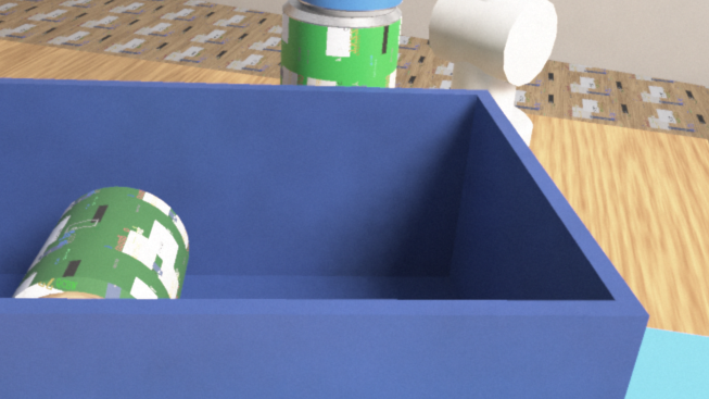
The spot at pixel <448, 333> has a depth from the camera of 25.0 cm.
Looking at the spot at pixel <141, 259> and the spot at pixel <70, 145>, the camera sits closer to the spot at pixel <141, 259>.
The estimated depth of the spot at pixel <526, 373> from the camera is 26.1 cm.
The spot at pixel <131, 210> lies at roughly 36.6 cm from the camera.
